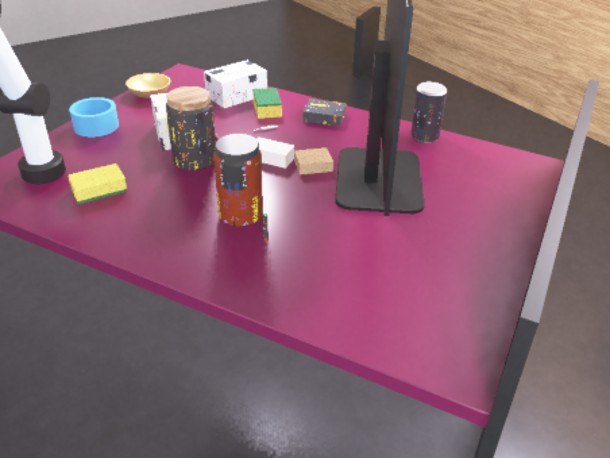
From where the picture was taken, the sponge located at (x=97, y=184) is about 3.6 ft away.
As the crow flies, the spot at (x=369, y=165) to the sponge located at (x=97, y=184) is 1.6 ft.
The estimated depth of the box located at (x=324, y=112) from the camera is 4.5 ft.
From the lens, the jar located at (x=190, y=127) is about 3.7 ft away.
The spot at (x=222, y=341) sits 6.6 ft from the camera.
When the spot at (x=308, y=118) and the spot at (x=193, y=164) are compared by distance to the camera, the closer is the spot at (x=193, y=164).
